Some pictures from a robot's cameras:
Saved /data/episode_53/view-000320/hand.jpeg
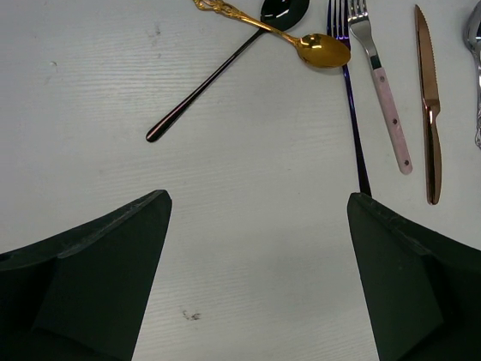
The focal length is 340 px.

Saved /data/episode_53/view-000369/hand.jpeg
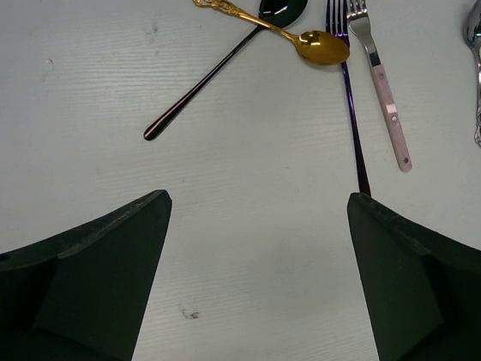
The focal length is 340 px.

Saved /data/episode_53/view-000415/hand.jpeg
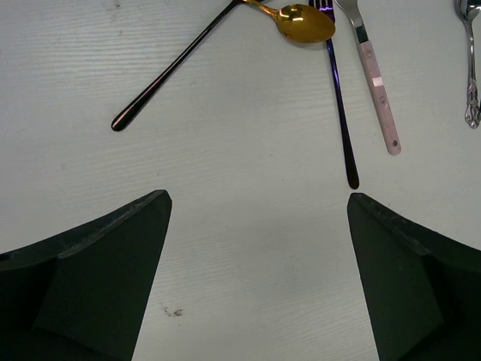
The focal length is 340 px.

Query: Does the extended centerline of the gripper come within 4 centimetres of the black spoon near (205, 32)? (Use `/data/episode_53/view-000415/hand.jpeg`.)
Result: no
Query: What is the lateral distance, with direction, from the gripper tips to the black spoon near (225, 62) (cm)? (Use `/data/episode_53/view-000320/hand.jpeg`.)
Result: 4.0 centimetres left
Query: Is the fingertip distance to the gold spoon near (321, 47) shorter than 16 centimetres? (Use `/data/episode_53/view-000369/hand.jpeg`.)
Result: no
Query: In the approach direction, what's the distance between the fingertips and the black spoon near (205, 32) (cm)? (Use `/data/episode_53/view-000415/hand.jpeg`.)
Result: about 18.7 centimetres
